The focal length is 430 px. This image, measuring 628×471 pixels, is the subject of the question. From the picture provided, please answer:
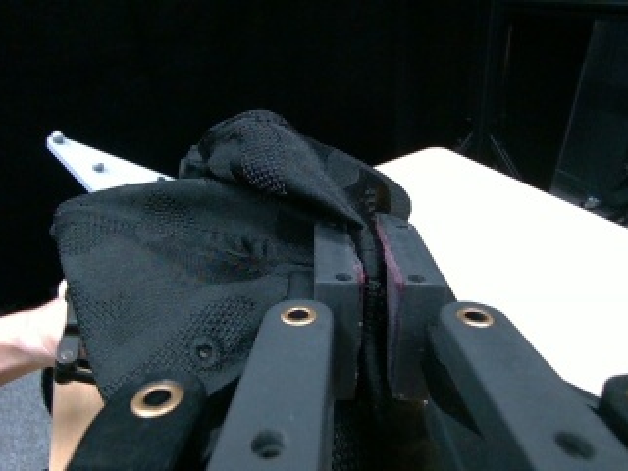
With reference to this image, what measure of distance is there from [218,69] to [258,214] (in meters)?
1.133

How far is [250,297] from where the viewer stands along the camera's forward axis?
10.0 centimetres

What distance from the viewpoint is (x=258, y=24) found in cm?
113.6

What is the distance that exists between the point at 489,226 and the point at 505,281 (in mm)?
101

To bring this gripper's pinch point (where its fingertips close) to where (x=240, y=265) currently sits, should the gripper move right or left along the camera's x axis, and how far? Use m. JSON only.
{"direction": "left", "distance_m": 0.032}

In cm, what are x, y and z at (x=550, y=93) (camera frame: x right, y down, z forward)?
(84.3, -50.7, 148.6)

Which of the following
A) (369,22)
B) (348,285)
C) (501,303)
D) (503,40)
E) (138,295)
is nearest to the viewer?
(348,285)

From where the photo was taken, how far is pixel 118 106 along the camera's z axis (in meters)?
1.058

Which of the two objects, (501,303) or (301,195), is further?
(501,303)

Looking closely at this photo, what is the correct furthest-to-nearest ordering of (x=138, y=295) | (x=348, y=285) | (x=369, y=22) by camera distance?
1. (x=369, y=22)
2. (x=138, y=295)
3. (x=348, y=285)

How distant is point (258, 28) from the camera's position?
1141mm

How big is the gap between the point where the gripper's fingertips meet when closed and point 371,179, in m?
0.025

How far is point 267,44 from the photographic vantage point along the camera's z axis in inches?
46.05

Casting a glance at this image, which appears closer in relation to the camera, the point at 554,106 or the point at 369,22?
the point at 369,22

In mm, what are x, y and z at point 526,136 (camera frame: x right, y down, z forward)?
(823, -383, 1617)

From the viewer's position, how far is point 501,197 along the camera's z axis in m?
0.563

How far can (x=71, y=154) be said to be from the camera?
0.756ft

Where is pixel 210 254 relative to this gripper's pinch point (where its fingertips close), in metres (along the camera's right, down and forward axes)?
(-0.040, -0.001, 0.003)

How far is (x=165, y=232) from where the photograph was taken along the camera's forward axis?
0.118 metres

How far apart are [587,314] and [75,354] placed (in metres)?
0.406

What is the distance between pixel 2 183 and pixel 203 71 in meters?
0.549

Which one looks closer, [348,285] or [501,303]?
[348,285]

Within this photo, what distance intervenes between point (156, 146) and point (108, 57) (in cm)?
23.3

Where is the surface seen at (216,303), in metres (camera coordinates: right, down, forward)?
(-0.022, 0.016, 0.098)

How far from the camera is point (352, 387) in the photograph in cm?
8.2

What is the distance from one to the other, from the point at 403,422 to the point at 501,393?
40mm

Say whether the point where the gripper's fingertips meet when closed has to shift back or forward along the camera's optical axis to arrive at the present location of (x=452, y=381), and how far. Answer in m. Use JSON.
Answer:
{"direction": "back", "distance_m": 0.047}
